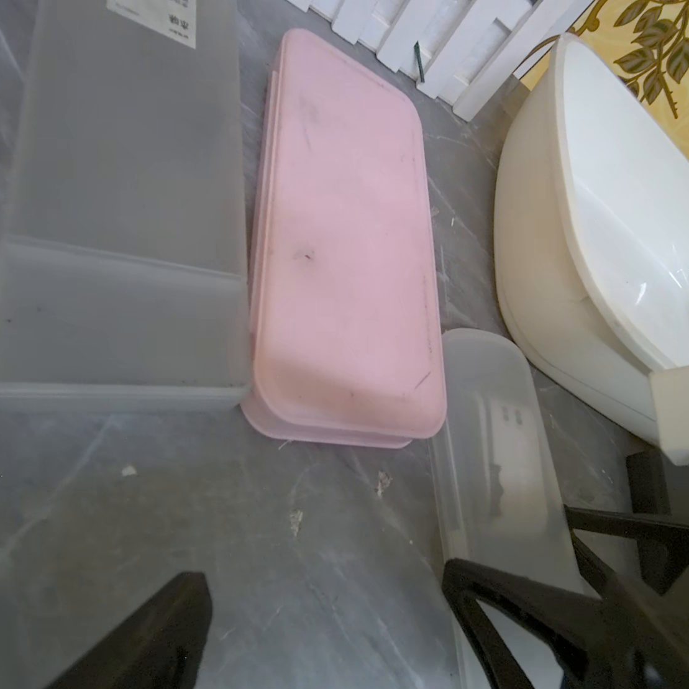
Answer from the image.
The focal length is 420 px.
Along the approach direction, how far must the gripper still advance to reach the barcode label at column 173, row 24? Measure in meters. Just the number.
0.156
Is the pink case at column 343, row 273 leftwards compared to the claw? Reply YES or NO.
YES
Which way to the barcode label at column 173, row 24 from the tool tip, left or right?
left
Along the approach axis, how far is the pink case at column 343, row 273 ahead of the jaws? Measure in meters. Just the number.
0.115
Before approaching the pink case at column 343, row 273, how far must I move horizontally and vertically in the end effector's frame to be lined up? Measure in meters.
left 0.024, then up 0.039
